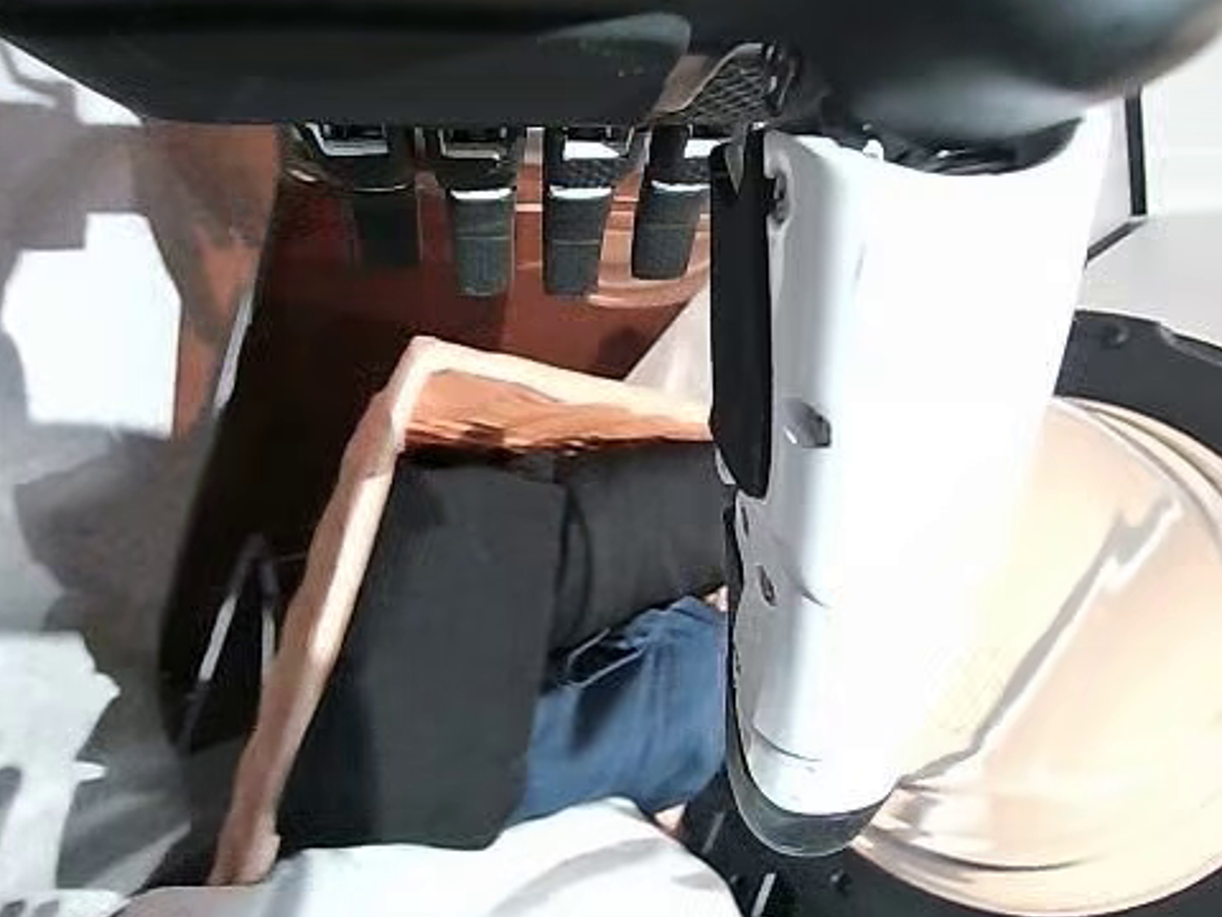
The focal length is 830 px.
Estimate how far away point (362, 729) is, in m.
0.300
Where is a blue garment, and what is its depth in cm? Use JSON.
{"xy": [632, 704], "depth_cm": 35.9}
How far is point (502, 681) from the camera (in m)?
0.323
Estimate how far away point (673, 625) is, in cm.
37.2
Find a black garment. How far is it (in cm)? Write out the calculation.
Position in the image: (411, 755)
Opposite edges: (386, 842), (509, 474)
Apparent size = sqrt((509 - 386)^2 + (842 - 474)^2) = 388 px
Physical size ≈ 14.1 cm
Distance = focal length * physical size / apparent size = 830 * 14.1 / 388 = 30.2 cm
